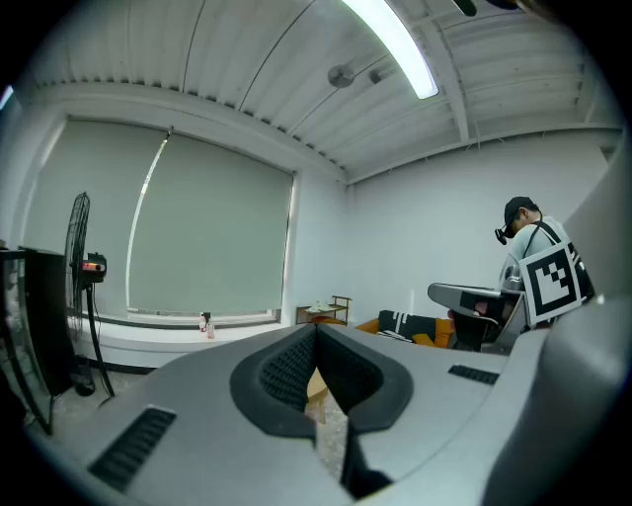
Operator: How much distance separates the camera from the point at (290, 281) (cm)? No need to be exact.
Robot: That's 201 centimeters.
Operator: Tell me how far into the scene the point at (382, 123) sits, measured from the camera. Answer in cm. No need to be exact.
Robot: I'd say 157 centimeters.
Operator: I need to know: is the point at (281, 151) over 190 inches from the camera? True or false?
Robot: False
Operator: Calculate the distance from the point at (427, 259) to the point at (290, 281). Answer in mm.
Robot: Close to 1933 millimeters.
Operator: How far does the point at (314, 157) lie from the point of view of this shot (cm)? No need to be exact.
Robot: Maybe 224 centimeters.
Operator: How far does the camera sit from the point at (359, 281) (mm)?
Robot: Approximately 2542 millimeters.
